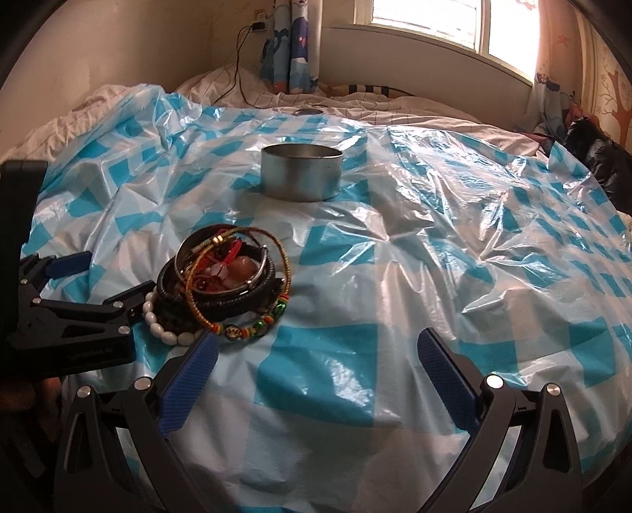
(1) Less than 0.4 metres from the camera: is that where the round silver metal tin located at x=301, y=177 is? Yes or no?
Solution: Yes
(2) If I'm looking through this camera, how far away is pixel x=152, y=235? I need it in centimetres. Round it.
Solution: 18 centimetres
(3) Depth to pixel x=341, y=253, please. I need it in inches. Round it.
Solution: 7 inches
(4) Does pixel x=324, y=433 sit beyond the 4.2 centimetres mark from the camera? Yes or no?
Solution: Yes
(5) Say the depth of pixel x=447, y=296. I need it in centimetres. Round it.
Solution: 15 centimetres
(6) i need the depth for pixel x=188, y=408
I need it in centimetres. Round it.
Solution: 7 centimetres
